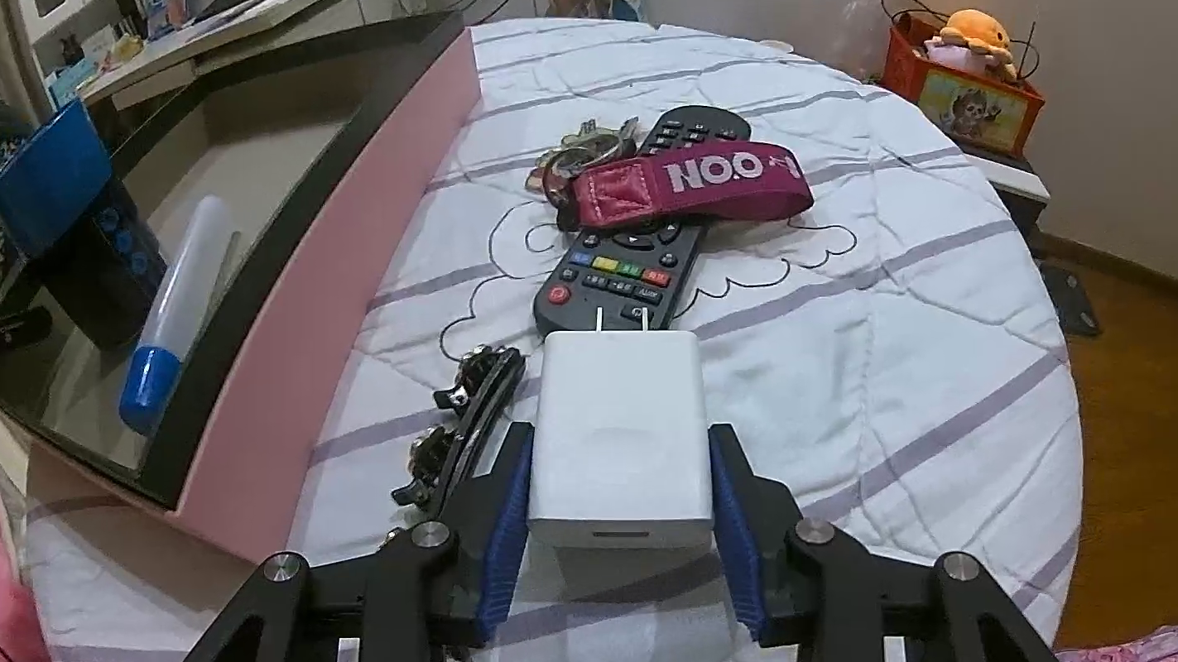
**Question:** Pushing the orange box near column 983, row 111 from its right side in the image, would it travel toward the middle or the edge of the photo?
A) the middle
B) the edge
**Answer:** A)

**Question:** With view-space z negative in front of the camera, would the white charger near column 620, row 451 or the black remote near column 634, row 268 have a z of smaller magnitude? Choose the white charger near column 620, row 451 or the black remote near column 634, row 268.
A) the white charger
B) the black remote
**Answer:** A)

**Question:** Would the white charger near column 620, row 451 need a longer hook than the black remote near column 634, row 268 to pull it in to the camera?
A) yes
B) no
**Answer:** B)

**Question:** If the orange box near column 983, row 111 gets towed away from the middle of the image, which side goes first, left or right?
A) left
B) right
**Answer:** B)

